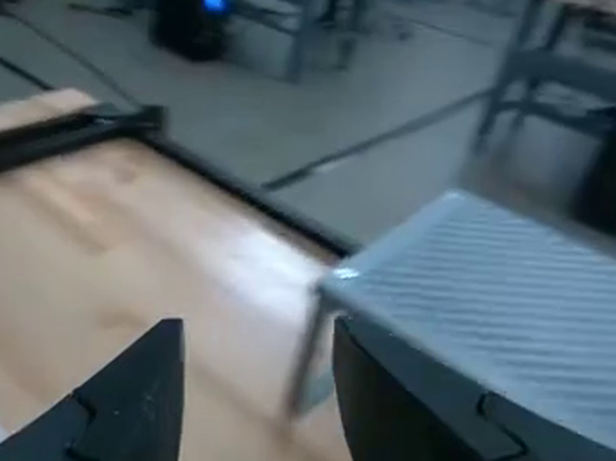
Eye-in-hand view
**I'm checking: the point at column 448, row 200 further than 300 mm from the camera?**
yes

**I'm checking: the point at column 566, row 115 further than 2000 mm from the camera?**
yes

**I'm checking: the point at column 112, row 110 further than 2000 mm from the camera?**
no

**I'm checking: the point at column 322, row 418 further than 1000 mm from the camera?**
no

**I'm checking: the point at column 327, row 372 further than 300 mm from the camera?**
yes

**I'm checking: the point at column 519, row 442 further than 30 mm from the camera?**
yes

